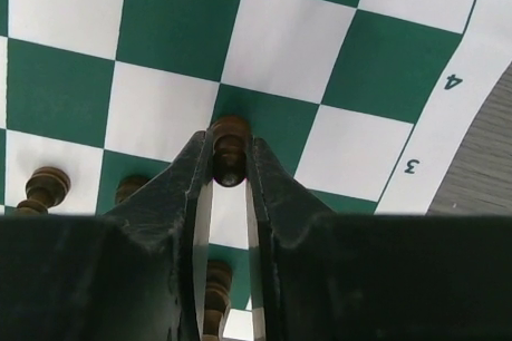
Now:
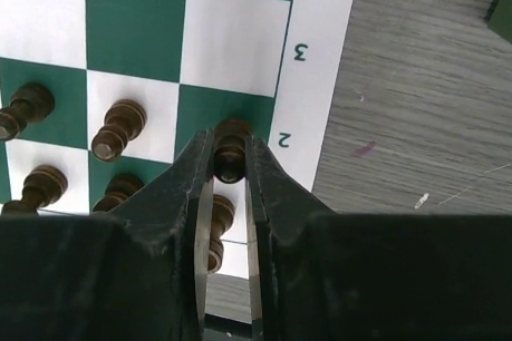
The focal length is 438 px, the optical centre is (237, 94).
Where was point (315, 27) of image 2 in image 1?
[429, 146]
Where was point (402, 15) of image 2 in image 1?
[507, 141]
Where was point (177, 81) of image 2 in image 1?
hidden
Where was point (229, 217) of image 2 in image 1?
hidden
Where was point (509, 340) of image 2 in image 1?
on the gripper
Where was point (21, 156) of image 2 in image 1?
hidden
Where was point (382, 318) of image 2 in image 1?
on the gripper
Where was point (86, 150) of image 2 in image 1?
hidden
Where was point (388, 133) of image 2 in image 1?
hidden
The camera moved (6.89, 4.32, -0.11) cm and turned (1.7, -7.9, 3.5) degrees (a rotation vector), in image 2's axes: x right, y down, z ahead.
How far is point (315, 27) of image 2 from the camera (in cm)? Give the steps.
In image 1: (429, 146)
Lens distortion: small
Corrected for the turn = (429, 146) rotated by (-1.7, 7.9, -3.5) degrees = (511, 149)
Parallax in x = 511 - 315 = 196 px
Pixels from centre = 511 - 237 = 274 px
Depth = (focal length * move right - pixels from centre * move ahead) / parallax = (438 * 6.89 - 274 * (-0.11)) / 196 = (3017.82 - (-30.14)) / 196 = 3047.96 / 196 = 15.6 cm
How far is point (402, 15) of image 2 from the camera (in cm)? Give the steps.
In image 1: (507, 141)
Lens distortion: small
Corrected for the turn = (507, 141) rotated by (-1.7, 7.9, -3.5) degrees = (603, 139)
Parallax in x = 603 - 402 = 201 px
Pixels from centre = 603 - 237 = 366 px
Depth = (focal length * move right - pixels from centre * move ahead) / parallax = (438 * 6.89 - 366 * (-0.11)) / 201 = (3017.82 - (-40.26)) / 201 = 3058.08 / 201 = 15.2 cm
